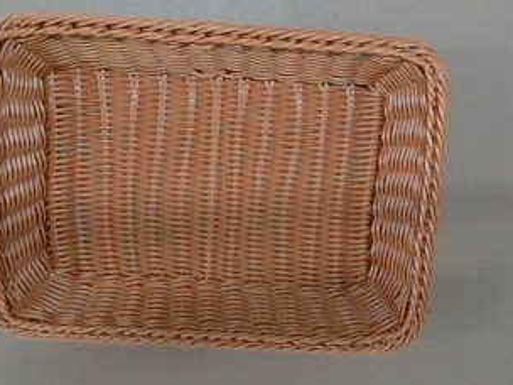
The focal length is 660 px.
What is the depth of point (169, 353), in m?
0.563
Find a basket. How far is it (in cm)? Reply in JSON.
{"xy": [220, 184], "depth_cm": 54.3}
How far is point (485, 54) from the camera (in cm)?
53.4
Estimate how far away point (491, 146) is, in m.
0.547
